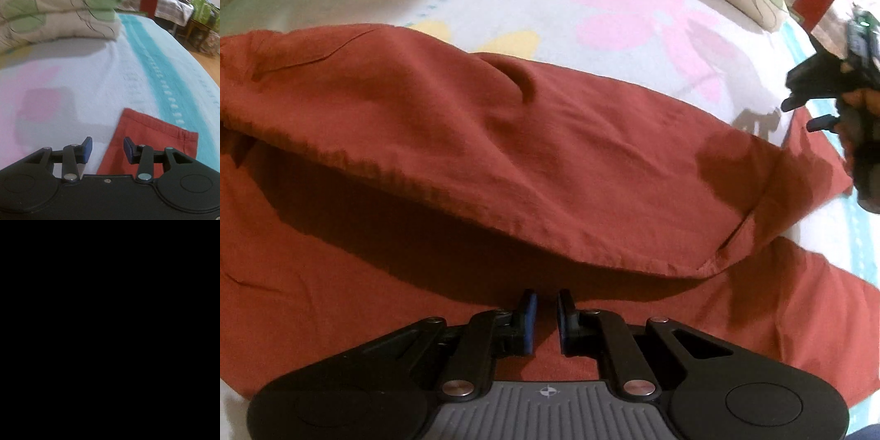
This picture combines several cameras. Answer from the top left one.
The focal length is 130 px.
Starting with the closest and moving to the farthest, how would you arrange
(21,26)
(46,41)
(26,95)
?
1. (26,95)
2. (21,26)
3. (46,41)

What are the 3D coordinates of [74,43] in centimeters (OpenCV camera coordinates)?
(-10.2, -19.5, 32.4)

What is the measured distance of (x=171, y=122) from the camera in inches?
7.38

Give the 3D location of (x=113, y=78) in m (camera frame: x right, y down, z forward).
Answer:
(0.008, -0.061, 0.240)

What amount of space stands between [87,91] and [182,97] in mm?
184

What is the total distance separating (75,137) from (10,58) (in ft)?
1.191

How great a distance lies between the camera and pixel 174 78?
25.8 cm

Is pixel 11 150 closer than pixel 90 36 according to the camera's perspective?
Yes

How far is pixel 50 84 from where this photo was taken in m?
0.224

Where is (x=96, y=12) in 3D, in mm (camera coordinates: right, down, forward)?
(-37, -276, 283)

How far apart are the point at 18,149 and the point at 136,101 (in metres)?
0.200

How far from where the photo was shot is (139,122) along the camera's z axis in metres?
0.183

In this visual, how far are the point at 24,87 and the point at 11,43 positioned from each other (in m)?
0.233

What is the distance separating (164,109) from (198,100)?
0.340ft

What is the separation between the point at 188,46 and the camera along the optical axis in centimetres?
134.6

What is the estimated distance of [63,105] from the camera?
0.640ft

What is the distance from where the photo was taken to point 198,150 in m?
0.158

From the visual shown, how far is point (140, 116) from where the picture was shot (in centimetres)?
19.0

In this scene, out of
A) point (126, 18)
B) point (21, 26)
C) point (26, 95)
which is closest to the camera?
point (26, 95)

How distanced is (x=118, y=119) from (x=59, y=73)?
0.159 metres

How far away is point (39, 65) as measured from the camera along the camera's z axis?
26.0 centimetres

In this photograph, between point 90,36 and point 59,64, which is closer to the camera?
point 59,64

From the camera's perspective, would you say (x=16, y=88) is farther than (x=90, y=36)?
No
